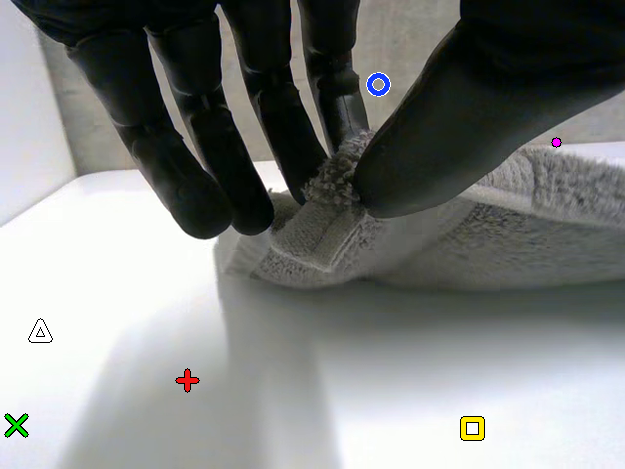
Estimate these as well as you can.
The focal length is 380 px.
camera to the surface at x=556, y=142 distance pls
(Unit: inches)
32.5 inches

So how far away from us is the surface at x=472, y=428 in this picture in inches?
7.4 inches

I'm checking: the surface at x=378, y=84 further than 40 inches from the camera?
no

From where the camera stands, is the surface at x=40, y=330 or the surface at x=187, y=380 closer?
the surface at x=187, y=380

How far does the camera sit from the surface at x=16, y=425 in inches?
7.8 inches

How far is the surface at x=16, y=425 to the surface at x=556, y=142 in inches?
38.4 inches

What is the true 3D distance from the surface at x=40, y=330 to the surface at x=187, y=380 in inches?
5.0 inches

